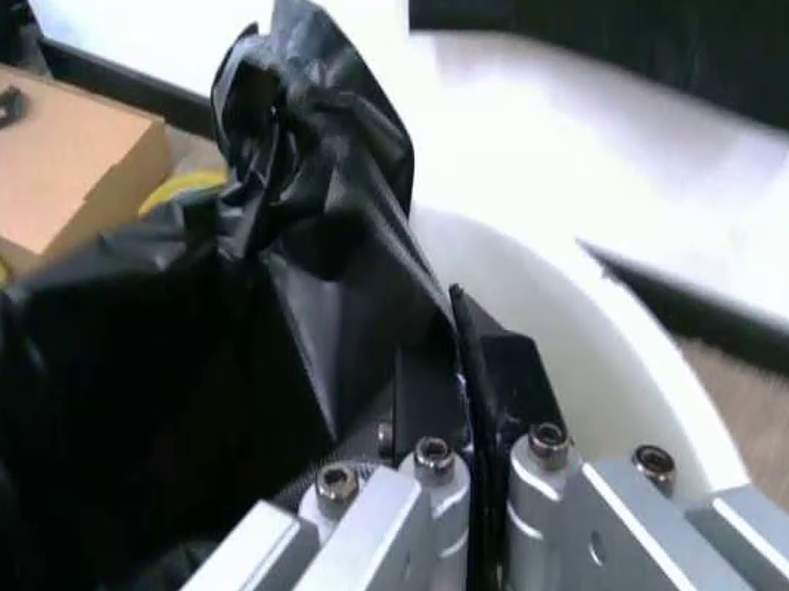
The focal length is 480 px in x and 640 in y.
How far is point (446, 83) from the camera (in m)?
0.460
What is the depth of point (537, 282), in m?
0.210
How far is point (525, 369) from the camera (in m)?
0.106
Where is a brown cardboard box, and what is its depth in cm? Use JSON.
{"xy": [34, 186], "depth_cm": 53.0}
